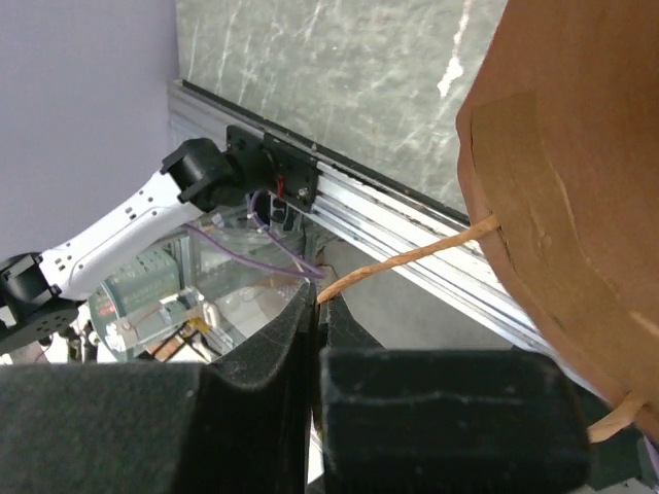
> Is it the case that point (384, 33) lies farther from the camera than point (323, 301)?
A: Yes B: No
A
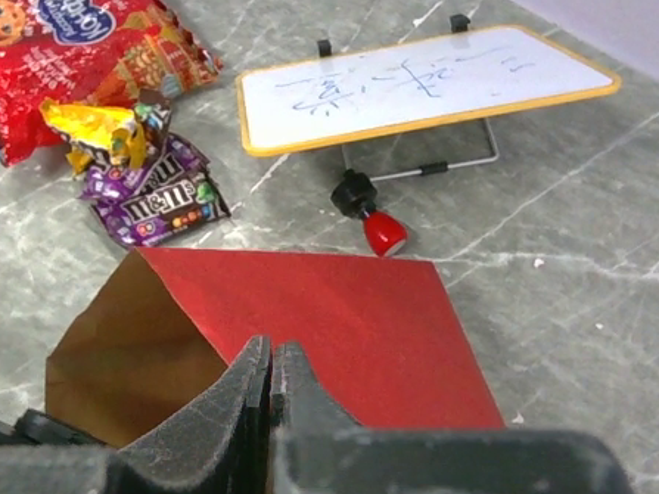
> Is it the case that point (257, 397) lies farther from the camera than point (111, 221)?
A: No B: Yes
A
